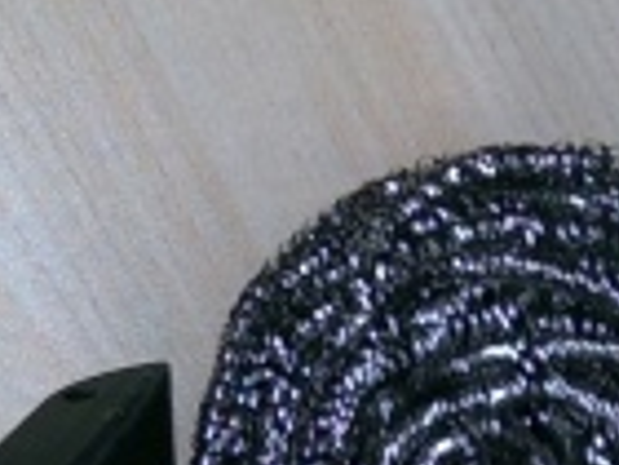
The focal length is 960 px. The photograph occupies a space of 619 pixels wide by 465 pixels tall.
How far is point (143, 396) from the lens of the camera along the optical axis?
0.287 ft

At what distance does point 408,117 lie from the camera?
0.122 meters

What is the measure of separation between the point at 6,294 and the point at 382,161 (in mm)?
50

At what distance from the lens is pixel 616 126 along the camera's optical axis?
0.117 m

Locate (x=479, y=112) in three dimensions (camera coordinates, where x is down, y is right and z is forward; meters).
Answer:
(-0.015, 0.021, 0.120)

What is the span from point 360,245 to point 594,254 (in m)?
0.020

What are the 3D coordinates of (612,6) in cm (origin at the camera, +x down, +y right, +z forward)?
(-2.8, 3.8, 12.0)

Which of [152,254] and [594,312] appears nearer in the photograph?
[594,312]

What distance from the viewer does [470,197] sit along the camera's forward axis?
0.269ft

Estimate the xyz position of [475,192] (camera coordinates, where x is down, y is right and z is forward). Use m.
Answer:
(-0.003, 0.014, 0.082)

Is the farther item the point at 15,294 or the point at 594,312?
the point at 15,294

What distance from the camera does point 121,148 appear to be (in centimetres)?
12.7

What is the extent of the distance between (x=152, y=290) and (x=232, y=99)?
26 mm

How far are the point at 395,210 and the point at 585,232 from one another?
16 millimetres

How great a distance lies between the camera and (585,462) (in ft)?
0.244

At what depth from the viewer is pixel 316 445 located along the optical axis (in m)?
0.080

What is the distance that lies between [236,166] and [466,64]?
0.103ft

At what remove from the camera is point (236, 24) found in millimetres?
127

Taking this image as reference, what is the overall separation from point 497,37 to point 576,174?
0.045 m

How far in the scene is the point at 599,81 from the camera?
4.68 inches
